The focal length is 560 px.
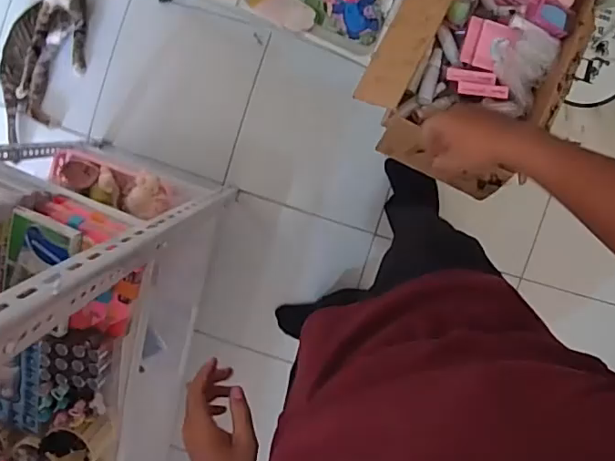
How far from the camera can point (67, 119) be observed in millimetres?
1390

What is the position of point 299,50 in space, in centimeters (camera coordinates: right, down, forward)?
(-2.8, -45.4, 137.5)

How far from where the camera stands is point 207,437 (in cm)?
53.8

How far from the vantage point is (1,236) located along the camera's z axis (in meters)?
0.66

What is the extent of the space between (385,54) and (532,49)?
8.76 inches

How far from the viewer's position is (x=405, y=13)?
767 millimetres

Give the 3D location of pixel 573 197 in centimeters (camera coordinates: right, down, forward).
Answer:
(23.2, -2.6, 45.2)

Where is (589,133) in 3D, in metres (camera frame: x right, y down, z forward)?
(0.683, -0.230, 1.230)

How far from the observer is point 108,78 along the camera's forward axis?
1366 millimetres

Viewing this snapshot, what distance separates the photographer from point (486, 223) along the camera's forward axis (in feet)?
4.37

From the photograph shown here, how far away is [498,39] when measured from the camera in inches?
31.05

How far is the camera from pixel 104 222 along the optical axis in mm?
765

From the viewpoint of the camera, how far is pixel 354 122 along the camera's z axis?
146.2cm
